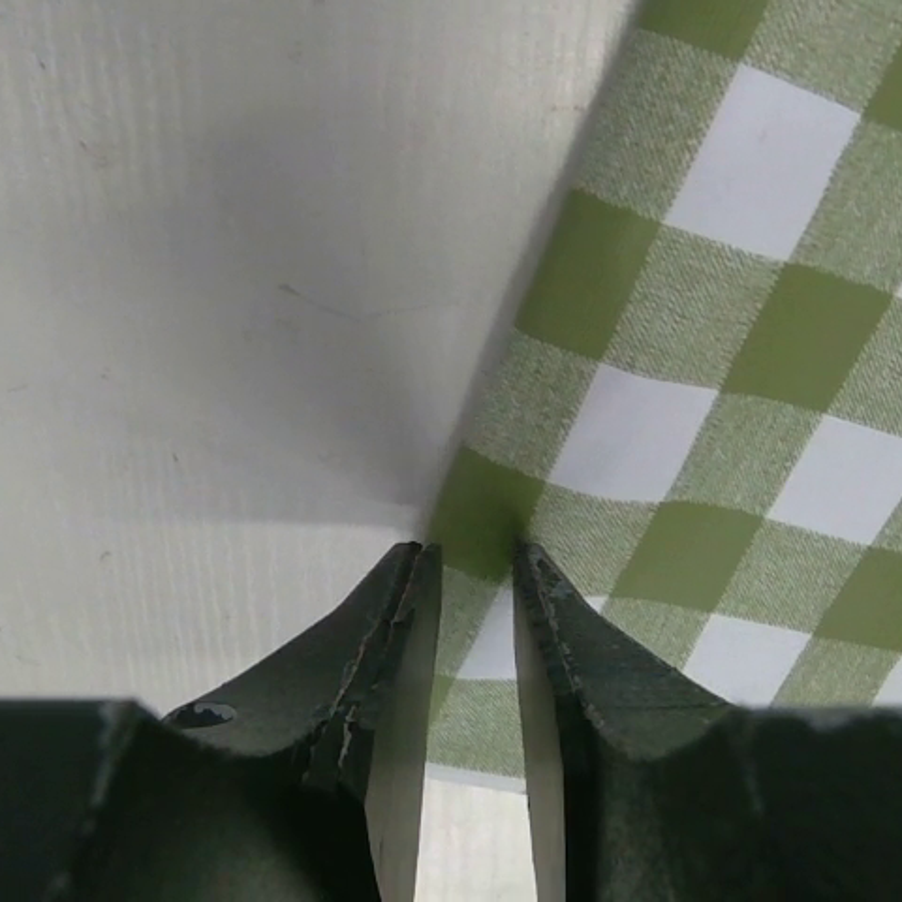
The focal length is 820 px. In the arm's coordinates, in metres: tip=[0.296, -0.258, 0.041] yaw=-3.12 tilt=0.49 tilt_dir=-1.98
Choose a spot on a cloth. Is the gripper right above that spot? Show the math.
Cloth: pixel (865, 440)
Going straight down, the gripper lands at: (467, 500)
Offset right in the image: about 0.080 m
Offset up in the image: about 0.010 m
Image right, in the arm's axes = (cos(yaw), sin(yaw)) = (cos(-3.12), sin(-3.12)) = (-1.000, -0.022)
Image up, in the arm's axes = (-sin(yaw), cos(yaw)) = (0.022, -1.000)
Move = offset right * image right + offset up * image up = 0.080 * (-1.000, -0.022) + 0.010 * (0.022, -1.000) = (-0.080, -0.012) m
Target = tip + move = (0.296, -0.258) + (-0.080, -0.012) = (0.216, -0.270) m
Distance to move = sqrt((-0.080)^2 + (-0.012)^2) = 0.081 m
Lined up (within 0.02 m)? 0.081 >= 0.02, so no
